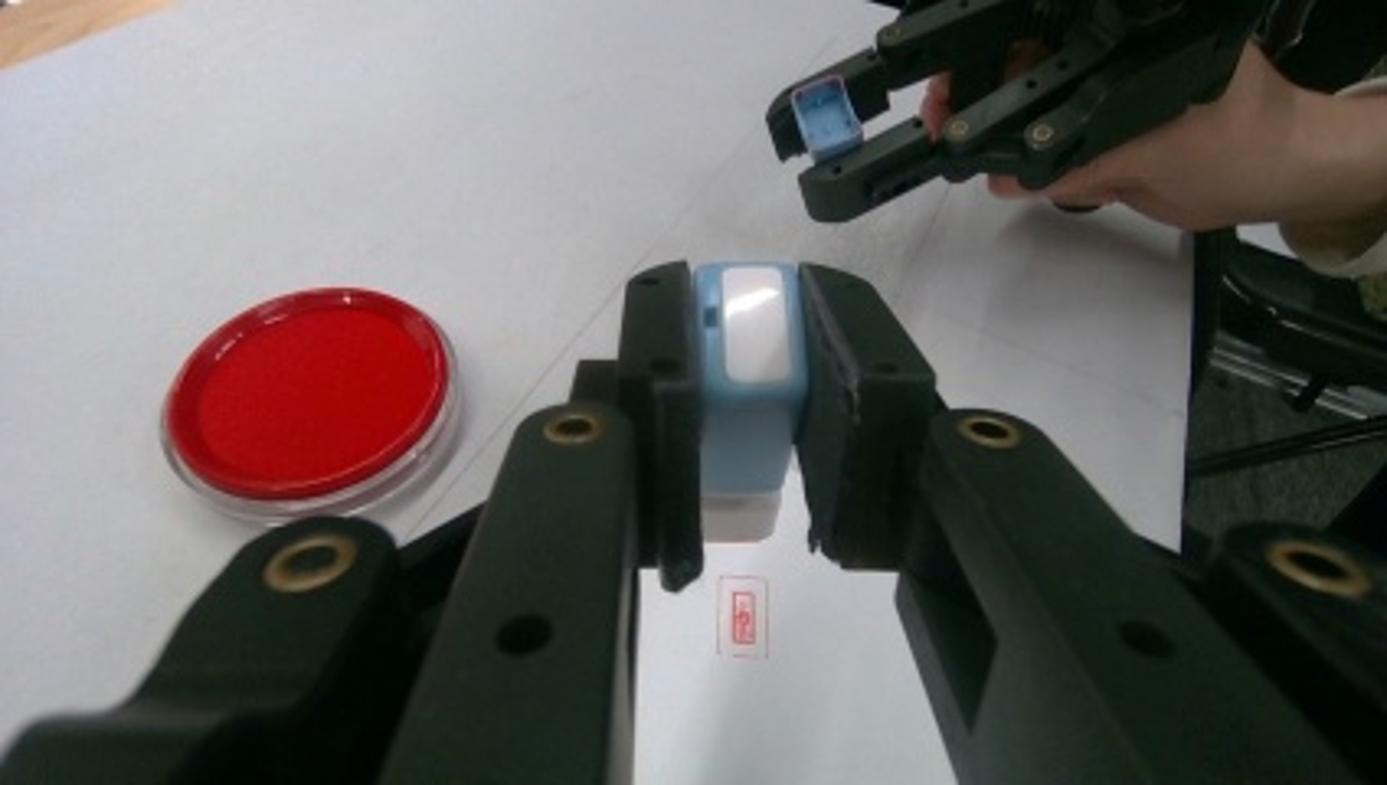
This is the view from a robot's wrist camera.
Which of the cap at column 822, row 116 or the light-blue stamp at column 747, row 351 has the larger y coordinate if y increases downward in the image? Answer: The light-blue stamp
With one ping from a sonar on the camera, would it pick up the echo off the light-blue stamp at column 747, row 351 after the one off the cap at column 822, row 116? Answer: No
